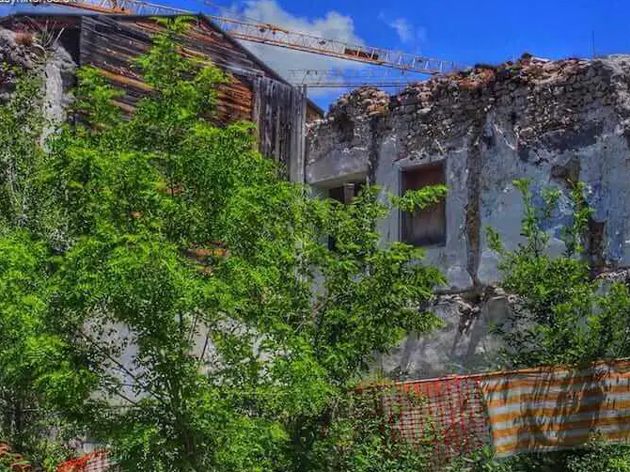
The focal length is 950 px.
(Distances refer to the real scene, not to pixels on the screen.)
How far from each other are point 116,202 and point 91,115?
144 cm

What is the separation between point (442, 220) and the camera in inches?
561

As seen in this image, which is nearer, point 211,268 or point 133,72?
point 211,268

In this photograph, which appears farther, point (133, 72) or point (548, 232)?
point (133, 72)

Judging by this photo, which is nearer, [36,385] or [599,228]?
[36,385]

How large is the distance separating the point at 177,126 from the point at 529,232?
457cm

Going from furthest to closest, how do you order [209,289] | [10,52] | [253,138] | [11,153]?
[10,52] → [11,153] → [253,138] → [209,289]

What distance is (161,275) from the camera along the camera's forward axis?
25.4 ft

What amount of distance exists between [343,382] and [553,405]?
2348 mm

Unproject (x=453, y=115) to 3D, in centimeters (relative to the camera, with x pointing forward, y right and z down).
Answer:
(1415, 207, -181)

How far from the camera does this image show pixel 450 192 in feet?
45.9

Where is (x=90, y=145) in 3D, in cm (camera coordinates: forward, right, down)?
(879, -207, -84)

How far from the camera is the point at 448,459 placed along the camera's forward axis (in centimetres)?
1085

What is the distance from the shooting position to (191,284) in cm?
782

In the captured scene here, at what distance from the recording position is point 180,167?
8714mm

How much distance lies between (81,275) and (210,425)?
1.64 metres

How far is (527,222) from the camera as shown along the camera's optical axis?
11236 millimetres

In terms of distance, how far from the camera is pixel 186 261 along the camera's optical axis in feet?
27.1

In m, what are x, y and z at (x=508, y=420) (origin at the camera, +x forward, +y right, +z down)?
(10.39, 2.12, 2.03)

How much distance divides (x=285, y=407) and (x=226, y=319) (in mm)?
957

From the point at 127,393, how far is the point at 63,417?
3.32m

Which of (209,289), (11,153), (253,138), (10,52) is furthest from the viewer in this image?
(10,52)

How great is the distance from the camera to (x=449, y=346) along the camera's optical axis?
44.2 ft
